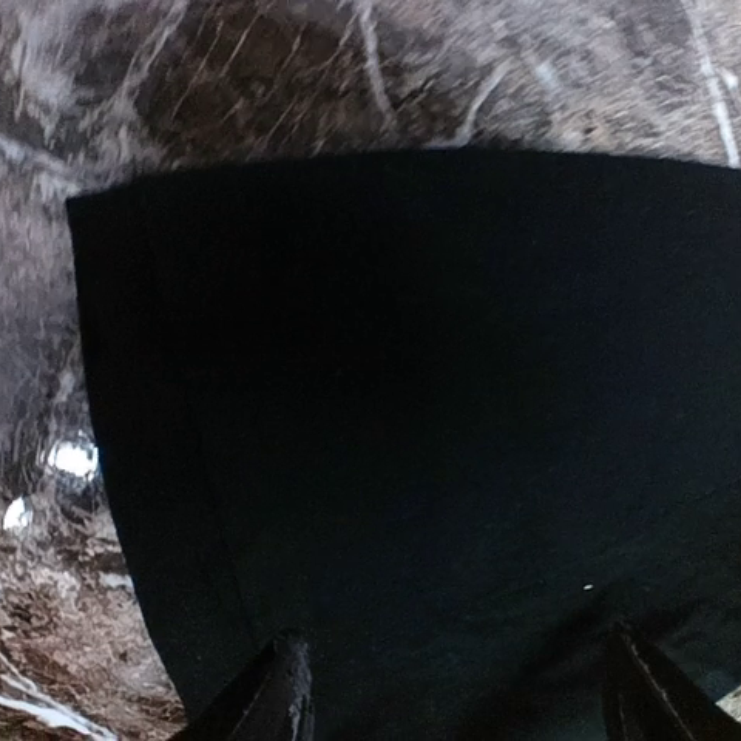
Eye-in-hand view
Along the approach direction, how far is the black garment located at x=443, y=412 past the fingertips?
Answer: 69 mm
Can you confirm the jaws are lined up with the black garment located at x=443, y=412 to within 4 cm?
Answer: yes
